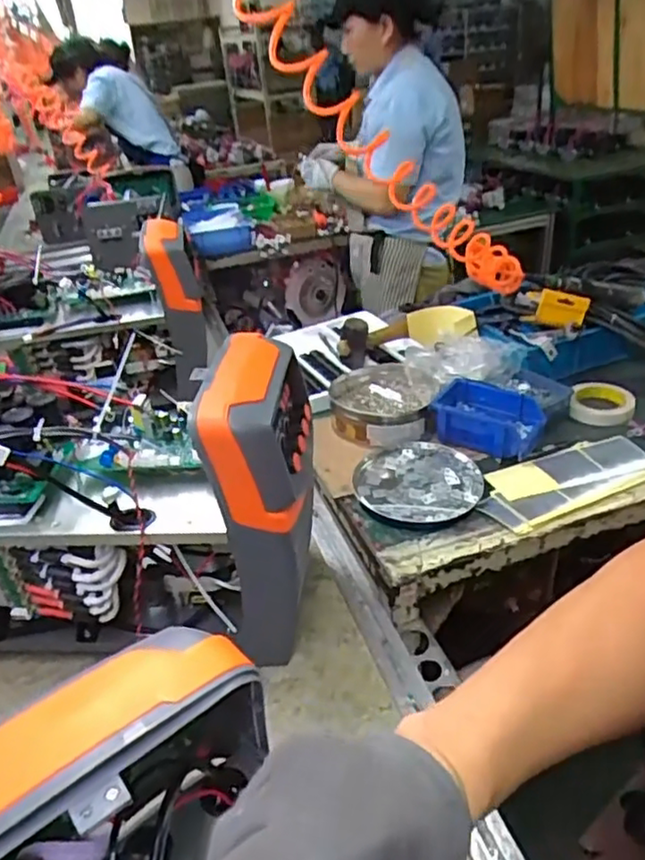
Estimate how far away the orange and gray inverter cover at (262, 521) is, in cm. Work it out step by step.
Opposite edges: (255, 334), (255, 665)
Physical size ≈ 36.6 cm
Size in the image = 665 − 334 = 331 px
Focal length ≈ 640 px
Distance = focal length × physical size ÷ size in the image = 640 × 36.6 ÷ 331 = 70.8 cm
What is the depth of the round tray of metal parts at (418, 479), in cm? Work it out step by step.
Opposite edges: (352, 483), (485, 483)
Physical size ≈ 20.0 cm
Size in the image = 485 − 352 = 133 px
Distance = focal length × physical size ÷ size in the image = 640 × 20.0 ÷ 133 = 96.2 cm
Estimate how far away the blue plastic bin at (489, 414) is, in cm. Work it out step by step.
Opposite edges: (433, 403), (540, 434)
Physical size ≈ 18.4 cm
Size in the image = √((540 − 433)² + (434 − 403)²) = 111 px
Distance = focal length × physical size ÷ size in the image = 640 × 18.4 ÷ 111 = 106.1 cm
